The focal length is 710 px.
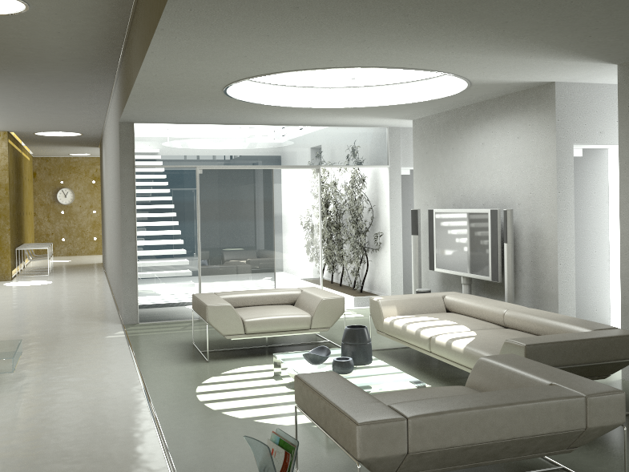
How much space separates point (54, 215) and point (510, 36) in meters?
21.0

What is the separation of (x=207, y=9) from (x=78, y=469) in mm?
2829

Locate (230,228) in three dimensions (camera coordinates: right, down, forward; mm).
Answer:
(-1171, -102, 9899)

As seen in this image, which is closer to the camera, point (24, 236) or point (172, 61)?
point (172, 61)

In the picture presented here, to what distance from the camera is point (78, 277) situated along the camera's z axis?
1616 centimetres

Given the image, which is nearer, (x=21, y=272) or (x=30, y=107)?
(x=30, y=107)

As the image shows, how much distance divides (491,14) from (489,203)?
12.9 ft

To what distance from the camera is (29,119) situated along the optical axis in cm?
1359

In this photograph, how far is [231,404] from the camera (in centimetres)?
562

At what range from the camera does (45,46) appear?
7.57 meters

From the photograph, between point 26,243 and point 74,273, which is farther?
point 26,243

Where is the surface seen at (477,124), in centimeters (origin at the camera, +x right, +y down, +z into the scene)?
(189, -130, 823)

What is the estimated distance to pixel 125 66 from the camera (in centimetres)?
774

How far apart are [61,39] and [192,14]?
365 centimetres

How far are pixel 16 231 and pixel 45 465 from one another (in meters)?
14.0

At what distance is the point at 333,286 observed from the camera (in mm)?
12441

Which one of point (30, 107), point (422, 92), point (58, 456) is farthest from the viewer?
point (30, 107)

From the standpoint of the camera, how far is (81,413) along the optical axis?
546 centimetres

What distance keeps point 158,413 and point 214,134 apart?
5.19m

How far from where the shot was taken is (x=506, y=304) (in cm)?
668

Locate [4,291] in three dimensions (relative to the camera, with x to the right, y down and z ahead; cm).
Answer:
(-597, 106, 1374)

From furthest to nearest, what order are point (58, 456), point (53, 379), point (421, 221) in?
point (421, 221), point (53, 379), point (58, 456)

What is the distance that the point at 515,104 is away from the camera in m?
7.48
